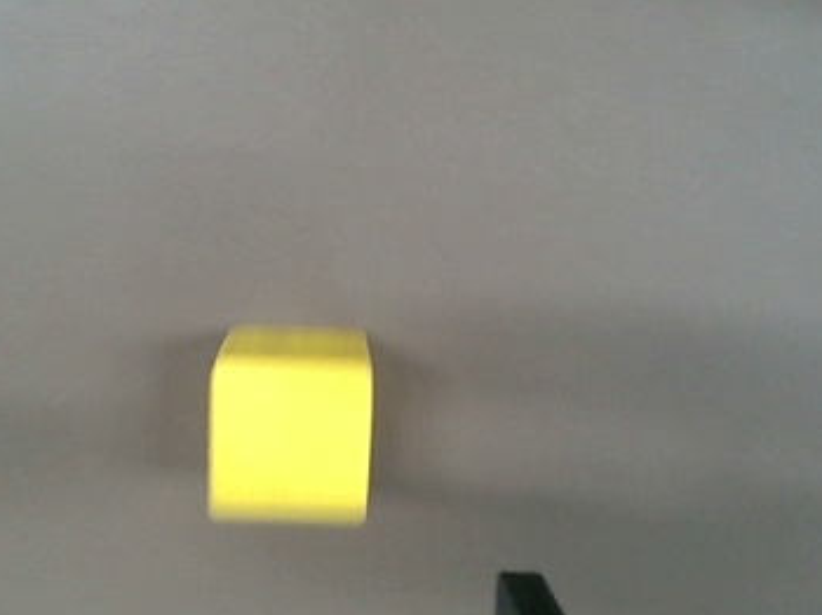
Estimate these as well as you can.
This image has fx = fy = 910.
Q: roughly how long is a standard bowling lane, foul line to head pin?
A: 60 ft, about 18.3 m
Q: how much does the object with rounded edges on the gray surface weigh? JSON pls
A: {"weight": null, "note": "can't tell weight from a photo"}
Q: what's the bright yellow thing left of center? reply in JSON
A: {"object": "block", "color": "yellow"}
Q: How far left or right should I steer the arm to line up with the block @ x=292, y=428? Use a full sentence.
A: The lateral move that lines the hand up with the block @ x=292, y=428 is 10 millimeters to the right.
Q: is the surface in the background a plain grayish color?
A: yes, plain grayish
